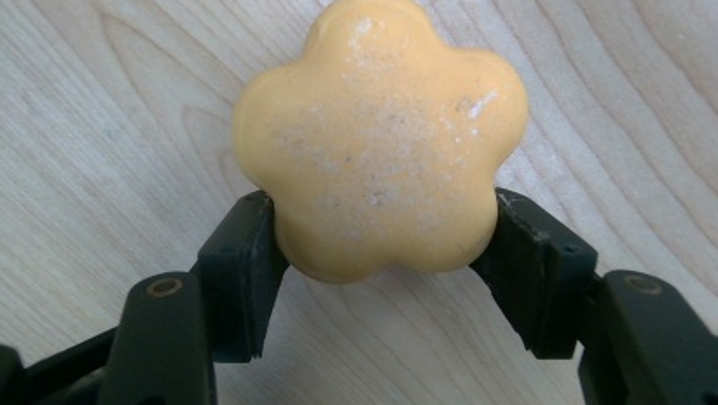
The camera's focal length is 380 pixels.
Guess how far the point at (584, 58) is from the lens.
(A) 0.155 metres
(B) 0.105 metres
(B)

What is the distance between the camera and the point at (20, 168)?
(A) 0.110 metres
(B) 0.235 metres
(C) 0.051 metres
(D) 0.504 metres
(A)

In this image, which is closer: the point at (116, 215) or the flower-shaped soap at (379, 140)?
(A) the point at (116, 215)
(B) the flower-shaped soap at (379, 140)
(B)

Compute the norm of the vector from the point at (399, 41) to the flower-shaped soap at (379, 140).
0.018 metres

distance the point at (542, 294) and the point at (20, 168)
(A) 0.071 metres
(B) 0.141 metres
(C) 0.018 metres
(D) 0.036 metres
(B)

